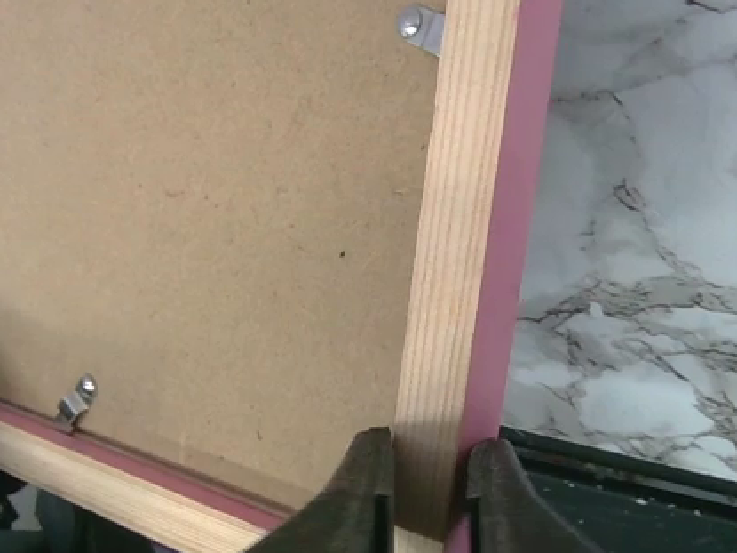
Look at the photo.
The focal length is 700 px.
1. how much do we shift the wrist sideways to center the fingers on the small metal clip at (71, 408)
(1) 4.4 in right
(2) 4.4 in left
(2) 4.4 in left
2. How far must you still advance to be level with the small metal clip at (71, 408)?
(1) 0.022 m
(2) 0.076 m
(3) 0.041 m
(3) 0.041 m
